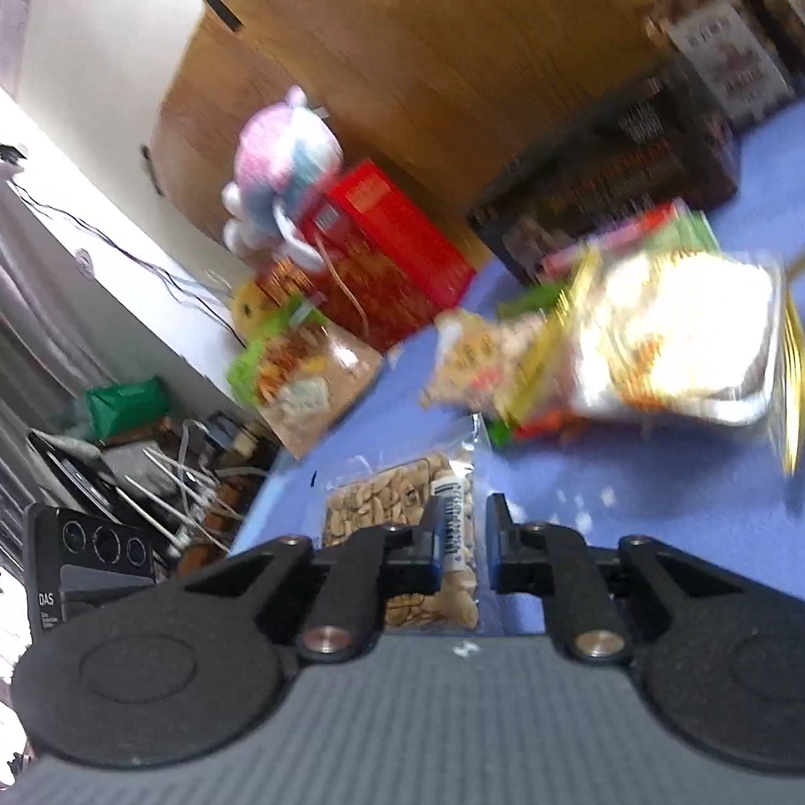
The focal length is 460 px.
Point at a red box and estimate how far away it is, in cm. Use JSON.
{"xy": [404, 272], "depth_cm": 47.0}
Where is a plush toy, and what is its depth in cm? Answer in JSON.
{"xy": [287, 158], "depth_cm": 40.1}
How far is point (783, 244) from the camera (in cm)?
16.7
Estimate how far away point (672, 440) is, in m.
0.163
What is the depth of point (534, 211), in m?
0.274
